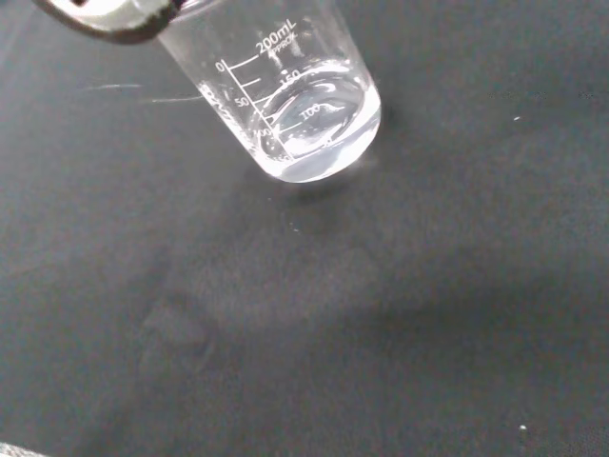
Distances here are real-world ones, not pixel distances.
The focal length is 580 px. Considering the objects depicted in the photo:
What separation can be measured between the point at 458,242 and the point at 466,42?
0.344 feet

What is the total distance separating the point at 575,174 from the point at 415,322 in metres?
0.075

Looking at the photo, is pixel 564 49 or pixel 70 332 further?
pixel 70 332

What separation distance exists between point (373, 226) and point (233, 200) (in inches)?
3.01

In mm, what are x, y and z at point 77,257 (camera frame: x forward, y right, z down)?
(303, -119, 15)

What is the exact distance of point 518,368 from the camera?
176 mm

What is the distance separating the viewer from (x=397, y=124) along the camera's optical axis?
254mm

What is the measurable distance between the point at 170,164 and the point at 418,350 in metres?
0.179

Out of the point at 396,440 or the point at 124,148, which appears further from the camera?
the point at 124,148

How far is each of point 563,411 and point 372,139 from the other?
13.5 centimetres

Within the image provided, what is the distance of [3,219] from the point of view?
0.358 metres

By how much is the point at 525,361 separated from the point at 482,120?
0.102 metres

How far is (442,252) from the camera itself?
0.685 ft

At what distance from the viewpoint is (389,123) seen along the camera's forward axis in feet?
0.840

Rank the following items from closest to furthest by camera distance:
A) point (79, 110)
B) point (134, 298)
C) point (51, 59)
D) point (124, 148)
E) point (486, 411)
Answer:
point (486, 411) → point (134, 298) → point (124, 148) → point (79, 110) → point (51, 59)

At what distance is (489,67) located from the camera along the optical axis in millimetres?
248

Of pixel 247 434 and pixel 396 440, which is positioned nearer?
pixel 396 440

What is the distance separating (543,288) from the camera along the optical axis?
0.186m

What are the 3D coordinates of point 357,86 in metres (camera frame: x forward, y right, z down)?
(0.239, 0.021, -0.059)

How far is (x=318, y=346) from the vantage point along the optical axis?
8.28 inches

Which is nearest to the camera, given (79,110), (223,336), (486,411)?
(486,411)

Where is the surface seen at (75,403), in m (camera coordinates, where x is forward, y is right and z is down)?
(0.249, -0.098, 0.074)

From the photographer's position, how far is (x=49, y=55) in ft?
1.509
